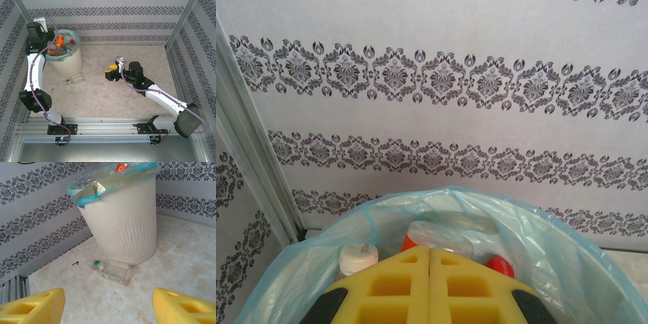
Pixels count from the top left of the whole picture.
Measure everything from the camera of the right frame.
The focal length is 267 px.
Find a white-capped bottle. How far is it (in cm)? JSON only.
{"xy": [357, 258], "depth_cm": 22.9}
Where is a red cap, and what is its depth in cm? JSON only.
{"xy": [500, 266], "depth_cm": 27.6}
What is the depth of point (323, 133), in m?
0.395
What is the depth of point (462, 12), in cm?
28.2
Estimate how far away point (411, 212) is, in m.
0.249
